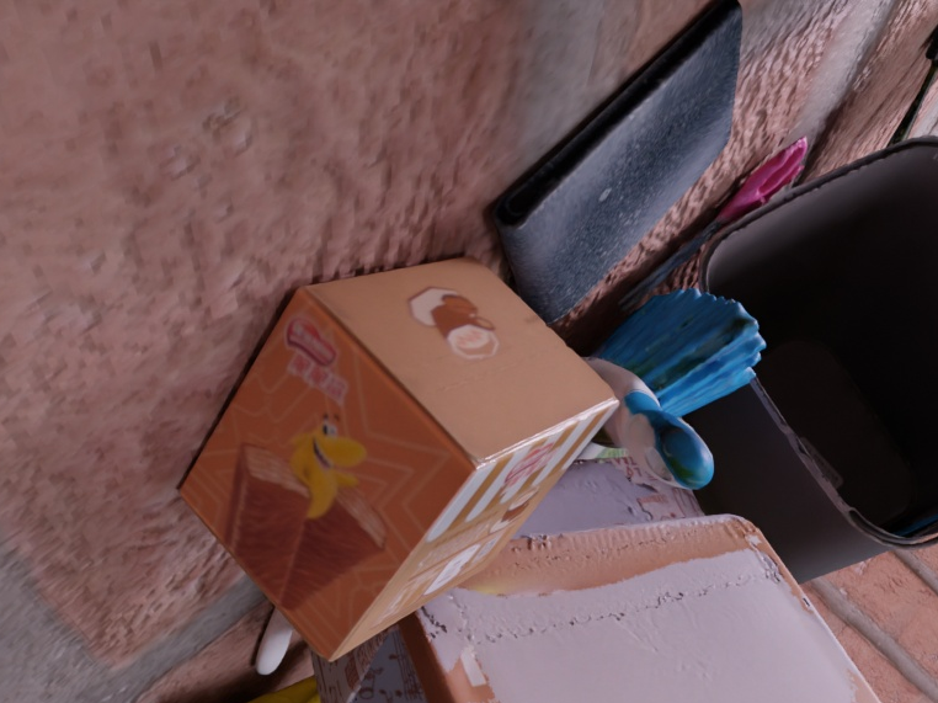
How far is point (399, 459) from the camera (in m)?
0.34
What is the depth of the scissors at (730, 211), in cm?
59.0
